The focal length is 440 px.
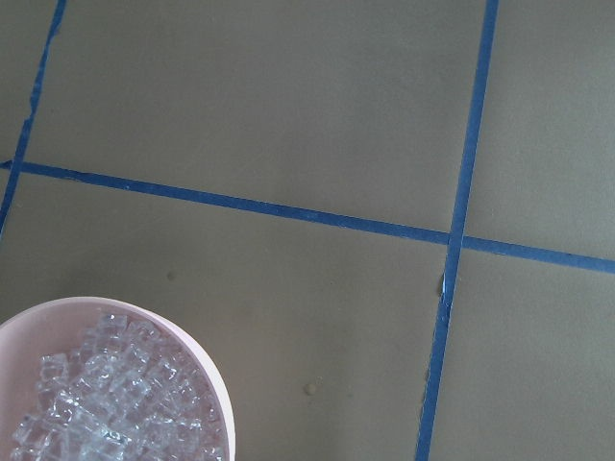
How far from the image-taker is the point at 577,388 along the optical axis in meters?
0.346

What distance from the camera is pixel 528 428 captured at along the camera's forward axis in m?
0.346

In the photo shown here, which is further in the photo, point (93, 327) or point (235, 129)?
point (235, 129)

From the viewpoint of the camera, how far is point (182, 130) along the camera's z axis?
40.6 cm

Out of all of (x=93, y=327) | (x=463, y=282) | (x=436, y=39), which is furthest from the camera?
(x=436, y=39)

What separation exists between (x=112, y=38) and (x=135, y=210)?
170mm

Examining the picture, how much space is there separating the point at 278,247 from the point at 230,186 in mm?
70

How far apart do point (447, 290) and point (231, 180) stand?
0.682 ft

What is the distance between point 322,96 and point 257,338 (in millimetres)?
219

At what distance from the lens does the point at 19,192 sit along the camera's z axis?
1.358 feet

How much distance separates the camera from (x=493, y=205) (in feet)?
1.213

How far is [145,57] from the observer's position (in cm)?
41.9

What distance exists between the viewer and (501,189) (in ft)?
1.216

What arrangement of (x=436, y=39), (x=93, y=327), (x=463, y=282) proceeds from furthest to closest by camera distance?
(x=436, y=39) > (x=463, y=282) > (x=93, y=327)

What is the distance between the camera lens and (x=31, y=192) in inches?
16.25

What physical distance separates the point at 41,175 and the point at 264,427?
0.306 meters

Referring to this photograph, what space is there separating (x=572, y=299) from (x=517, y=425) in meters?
0.109

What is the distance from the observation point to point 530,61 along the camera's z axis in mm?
382

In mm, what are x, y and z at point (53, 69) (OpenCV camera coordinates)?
(-246, -154, 427)

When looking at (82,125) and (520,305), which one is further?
(82,125)

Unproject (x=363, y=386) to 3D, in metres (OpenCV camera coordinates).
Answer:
(0.045, 0.128, 0.362)

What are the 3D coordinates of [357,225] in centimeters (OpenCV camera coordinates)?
(4.2, -0.3, 37.9)
